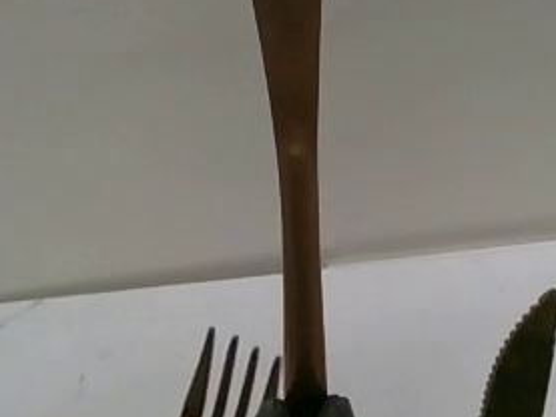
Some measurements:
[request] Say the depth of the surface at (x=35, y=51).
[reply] It's 14.6 inches away.
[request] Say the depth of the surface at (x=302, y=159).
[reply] It's 5.3 inches away.
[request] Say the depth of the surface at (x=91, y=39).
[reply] It's 14.3 inches away.
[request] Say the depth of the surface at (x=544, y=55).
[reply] It's 13.7 inches away.
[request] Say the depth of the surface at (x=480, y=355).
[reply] It's 15.1 inches away.
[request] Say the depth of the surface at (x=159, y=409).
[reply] It's 16.4 inches away.
